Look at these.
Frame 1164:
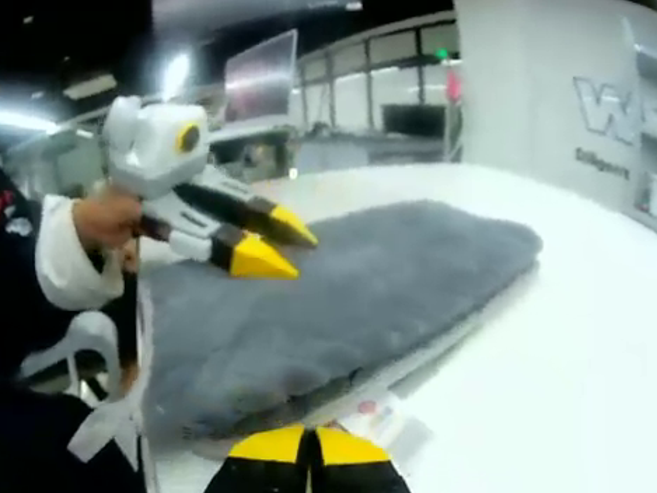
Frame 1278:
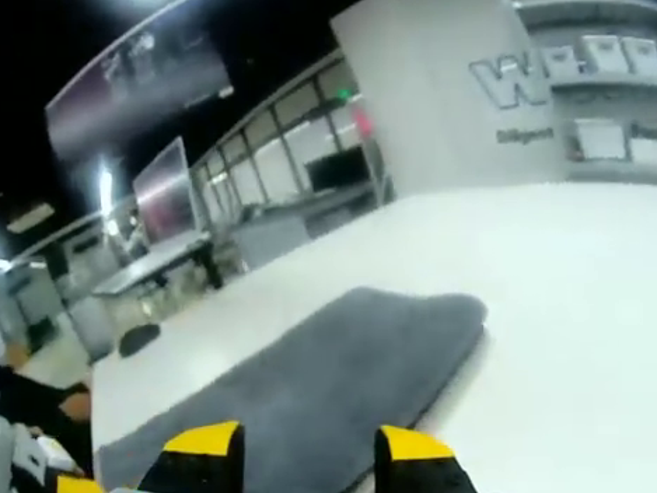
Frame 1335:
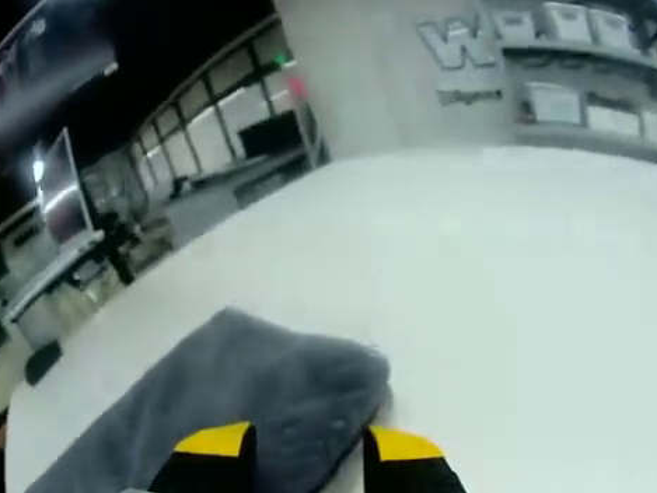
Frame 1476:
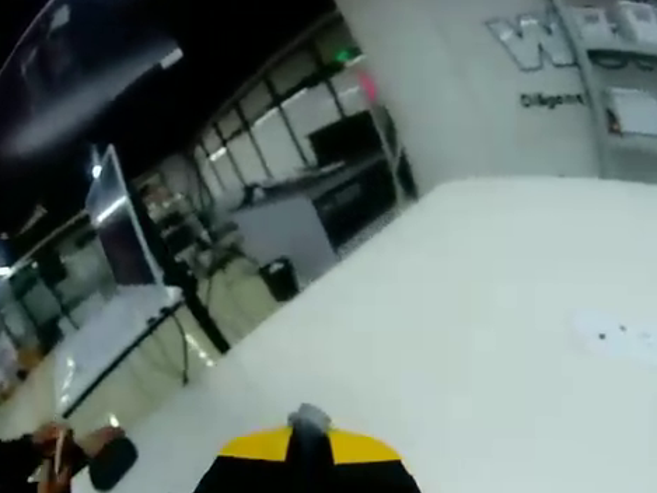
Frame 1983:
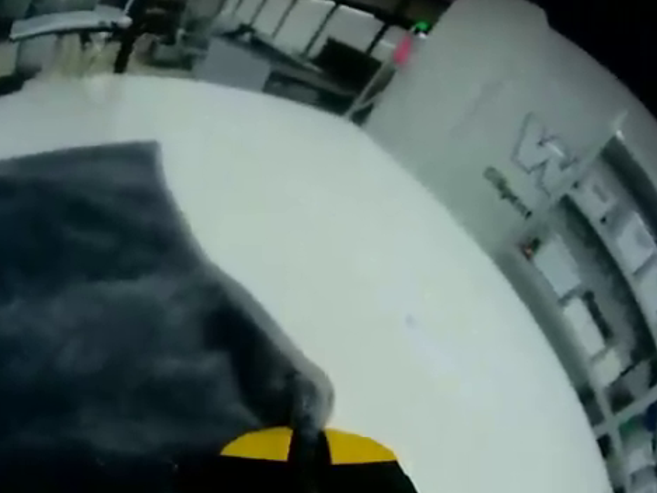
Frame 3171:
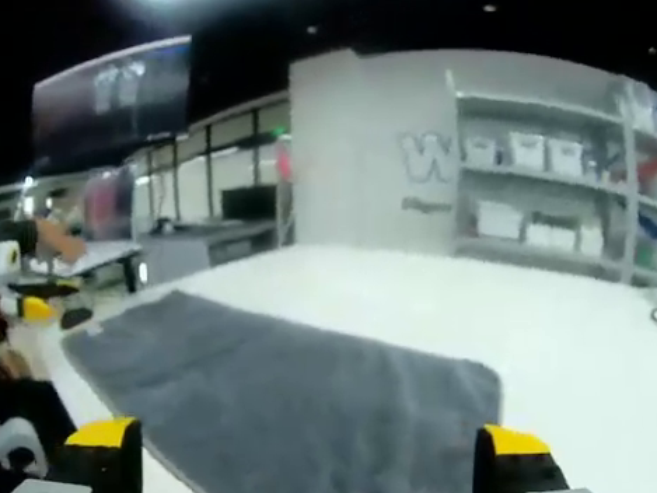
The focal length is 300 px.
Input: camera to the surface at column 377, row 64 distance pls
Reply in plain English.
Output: The surface at column 377, row 64 is at a depth of 2.701 m.
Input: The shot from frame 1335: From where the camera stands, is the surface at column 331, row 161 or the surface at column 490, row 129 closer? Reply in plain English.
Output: Out of the surface at column 331, row 161 and the surface at column 490, row 129, closest to the camera is the surface at column 490, row 129.
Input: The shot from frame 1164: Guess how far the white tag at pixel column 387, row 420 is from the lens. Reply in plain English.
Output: The range from the camera to the white tag at pixel column 387, row 420 is 0.117 m.
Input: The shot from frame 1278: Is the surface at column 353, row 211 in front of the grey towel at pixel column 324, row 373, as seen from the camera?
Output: no
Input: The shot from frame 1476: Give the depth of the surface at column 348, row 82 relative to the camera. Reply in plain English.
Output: The range from the camera to the surface at column 348, row 82 is 3.099 m.
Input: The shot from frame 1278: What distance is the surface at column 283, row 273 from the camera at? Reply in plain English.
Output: The depth of the surface at column 283, row 273 is 0.623 m.
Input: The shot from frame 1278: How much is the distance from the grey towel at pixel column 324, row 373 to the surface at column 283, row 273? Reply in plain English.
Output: The grey towel at pixel column 324, row 373 and the surface at column 283, row 273 sit about 0.421 m from each other.
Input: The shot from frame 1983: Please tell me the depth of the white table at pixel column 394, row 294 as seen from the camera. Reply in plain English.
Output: From where the picture was taken, the white table at pixel column 394, row 294 is about 0.345 m away.
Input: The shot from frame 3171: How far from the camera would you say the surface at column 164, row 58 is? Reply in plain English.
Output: Relative to the camera, the surface at column 164, row 58 sits at a depth of 0.654 m.
